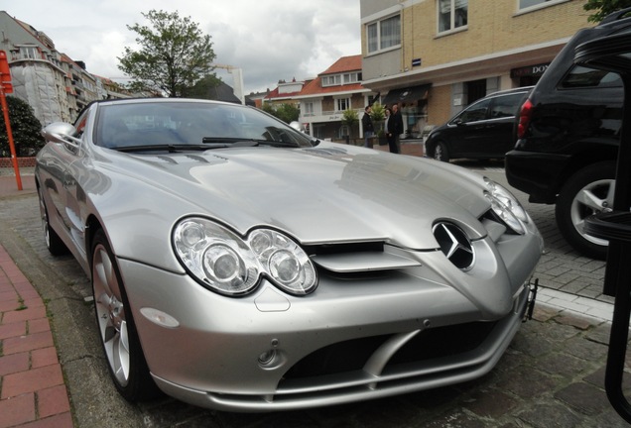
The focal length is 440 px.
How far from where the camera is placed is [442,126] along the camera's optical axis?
10461 mm

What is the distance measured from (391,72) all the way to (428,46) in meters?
2.50

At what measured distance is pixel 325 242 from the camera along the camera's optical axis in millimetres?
1464

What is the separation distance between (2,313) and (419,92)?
2074 cm

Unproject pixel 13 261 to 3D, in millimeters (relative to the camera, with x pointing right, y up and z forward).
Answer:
(-2735, -427, 3992)

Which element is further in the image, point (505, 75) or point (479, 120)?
point (505, 75)

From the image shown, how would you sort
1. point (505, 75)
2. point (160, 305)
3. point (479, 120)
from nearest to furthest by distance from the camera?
point (160, 305)
point (479, 120)
point (505, 75)

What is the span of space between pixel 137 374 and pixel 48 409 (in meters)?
0.47

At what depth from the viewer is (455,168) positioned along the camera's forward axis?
102 inches

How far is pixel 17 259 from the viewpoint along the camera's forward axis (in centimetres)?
407

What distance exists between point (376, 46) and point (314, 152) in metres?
21.4

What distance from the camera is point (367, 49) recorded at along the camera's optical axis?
22.8 metres

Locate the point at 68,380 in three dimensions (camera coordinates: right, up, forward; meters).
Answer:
(-1.08, -0.73, 1.93)

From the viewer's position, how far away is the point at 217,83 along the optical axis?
91.0ft

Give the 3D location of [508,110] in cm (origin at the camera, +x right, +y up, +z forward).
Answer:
(393, 211, 898)

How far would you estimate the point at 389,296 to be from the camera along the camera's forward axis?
1.37m

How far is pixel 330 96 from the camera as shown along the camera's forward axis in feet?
191

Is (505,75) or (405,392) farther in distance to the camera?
(505,75)

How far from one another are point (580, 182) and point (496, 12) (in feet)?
52.7

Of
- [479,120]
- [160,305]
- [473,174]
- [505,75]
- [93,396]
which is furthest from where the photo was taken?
[505,75]

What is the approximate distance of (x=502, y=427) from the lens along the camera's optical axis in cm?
155

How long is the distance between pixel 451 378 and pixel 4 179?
1531 cm

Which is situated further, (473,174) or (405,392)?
(473,174)
